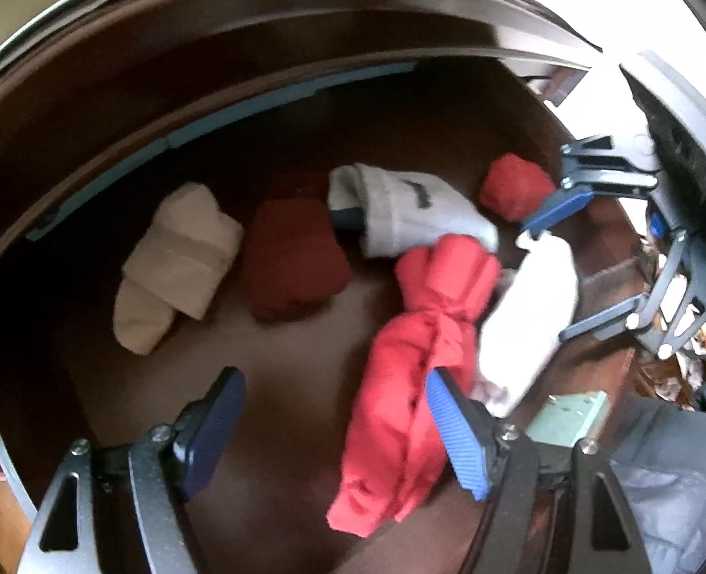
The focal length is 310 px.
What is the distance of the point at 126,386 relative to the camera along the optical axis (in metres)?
0.118

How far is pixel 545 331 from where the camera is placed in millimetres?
126

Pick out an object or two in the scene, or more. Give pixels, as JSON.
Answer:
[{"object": "drawer", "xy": [95, 118]}, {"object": "red roll", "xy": [417, 351]}]

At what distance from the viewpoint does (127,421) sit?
0.371 feet

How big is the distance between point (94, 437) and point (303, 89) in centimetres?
26.0

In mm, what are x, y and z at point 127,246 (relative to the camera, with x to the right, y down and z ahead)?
(-125, -24, 135)

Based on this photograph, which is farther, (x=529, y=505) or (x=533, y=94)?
(x=533, y=94)

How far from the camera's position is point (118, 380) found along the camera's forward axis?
118mm

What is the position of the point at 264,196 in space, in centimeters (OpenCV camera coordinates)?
(-4.9, -5.1, 16.0)

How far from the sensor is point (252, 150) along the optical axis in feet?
0.542

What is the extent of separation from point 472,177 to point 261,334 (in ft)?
0.563

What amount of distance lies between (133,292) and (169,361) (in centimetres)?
3.9

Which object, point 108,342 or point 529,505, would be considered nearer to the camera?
point 529,505

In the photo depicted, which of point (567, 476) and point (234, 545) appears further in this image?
point (234, 545)

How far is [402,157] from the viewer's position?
188 millimetres

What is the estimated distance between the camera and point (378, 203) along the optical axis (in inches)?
5.32

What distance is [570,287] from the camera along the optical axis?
126 millimetres
